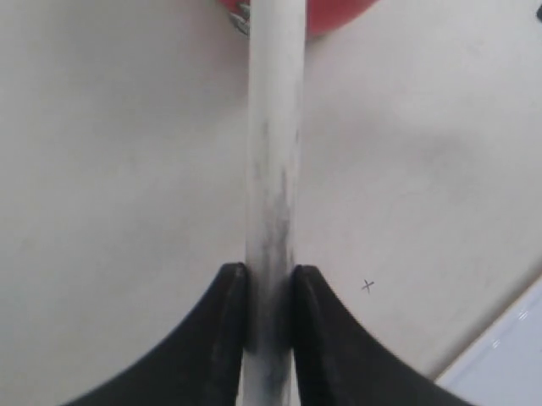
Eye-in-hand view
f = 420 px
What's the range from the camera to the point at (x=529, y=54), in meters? 0.297
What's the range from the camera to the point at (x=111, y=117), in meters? 0.265
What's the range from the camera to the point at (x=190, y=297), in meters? 0.267
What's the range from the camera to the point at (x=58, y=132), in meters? 0.262
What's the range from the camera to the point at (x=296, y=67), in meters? 0.107
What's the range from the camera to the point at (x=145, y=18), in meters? 0.269
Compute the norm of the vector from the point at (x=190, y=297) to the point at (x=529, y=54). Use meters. 0.288
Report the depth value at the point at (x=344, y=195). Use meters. 0.280
